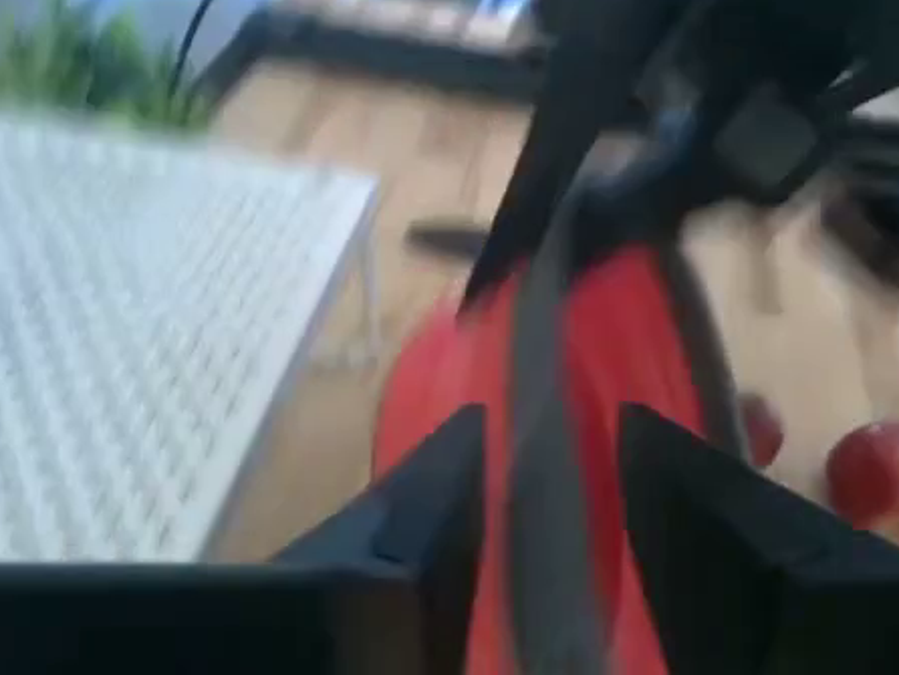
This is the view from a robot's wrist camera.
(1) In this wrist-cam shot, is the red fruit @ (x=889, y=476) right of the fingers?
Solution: Yes
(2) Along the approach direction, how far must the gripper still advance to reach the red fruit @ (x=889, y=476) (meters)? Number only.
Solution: 0.193
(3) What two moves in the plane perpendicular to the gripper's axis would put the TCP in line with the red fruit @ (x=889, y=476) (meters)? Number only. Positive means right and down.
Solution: [0.191, 0.137]
